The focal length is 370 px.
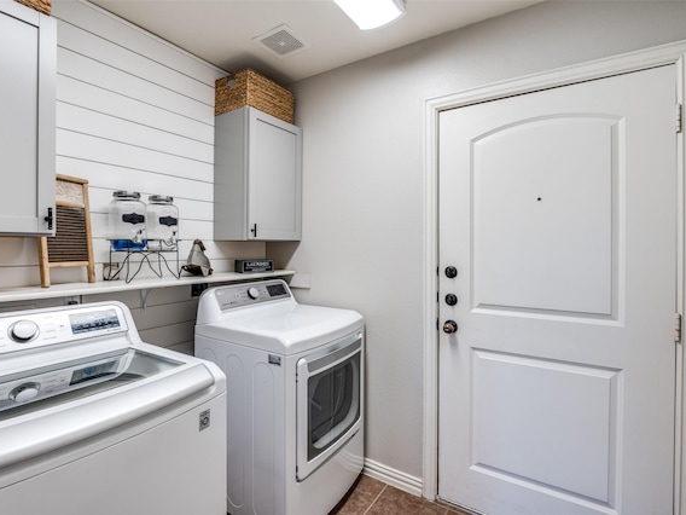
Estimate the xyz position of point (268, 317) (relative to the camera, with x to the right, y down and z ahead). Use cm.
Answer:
(-41, 33, 203)

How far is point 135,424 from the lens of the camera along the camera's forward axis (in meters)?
1.01

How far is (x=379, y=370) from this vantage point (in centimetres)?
221

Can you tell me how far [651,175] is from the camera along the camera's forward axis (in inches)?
61.9

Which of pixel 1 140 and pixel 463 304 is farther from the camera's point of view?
pixel 463 304

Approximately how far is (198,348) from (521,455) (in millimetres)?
1686

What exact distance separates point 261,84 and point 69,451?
2039 millimetres

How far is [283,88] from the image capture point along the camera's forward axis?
7.95 ft

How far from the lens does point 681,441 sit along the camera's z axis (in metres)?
1.52

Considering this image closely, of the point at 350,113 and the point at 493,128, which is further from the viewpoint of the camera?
the point at 350,113

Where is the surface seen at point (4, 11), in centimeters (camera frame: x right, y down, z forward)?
(-112, -81, 119)

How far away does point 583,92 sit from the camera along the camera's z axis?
170 centimetres

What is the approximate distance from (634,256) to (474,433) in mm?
1122

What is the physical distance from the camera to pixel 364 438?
2.25 metres

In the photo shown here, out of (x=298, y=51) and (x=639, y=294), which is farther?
(x=298, y=51)

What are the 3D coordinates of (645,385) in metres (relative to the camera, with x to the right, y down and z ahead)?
(1.26, 0.53, 1.60)

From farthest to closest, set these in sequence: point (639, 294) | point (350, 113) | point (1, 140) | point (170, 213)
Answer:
point (350, 113)
point (170, 213)
point (639, 294)
point (1, 140)

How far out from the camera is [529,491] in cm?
182

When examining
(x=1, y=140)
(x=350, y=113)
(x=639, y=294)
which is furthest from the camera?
(x=350, y=113)

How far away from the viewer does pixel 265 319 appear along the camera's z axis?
6.41ft

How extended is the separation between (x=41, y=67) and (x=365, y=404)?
2.19 meters

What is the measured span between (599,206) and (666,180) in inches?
9.2

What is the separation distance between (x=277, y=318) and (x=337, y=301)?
485mm
